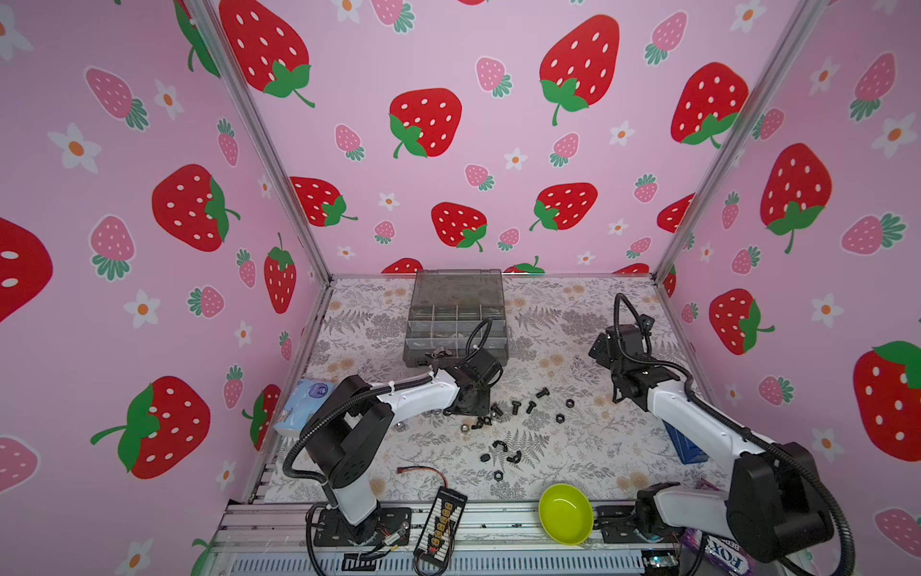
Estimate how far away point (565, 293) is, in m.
1.20
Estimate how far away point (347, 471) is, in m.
0.46
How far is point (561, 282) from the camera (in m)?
1.22
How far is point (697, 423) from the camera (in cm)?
51.7
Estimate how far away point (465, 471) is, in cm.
83.2
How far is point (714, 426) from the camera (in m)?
0.50
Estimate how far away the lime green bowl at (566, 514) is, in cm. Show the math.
Actual size ≈ 11.7 cm
Opposite edges: (538, 514), (594, 514)
Size in pixels = 594 - 538 = 56 px
Focal length ≈ 350 px
Distance from the camera = focal length · actual size / size in pixels = 350 · 11.7 / 56 = 73.1 cm
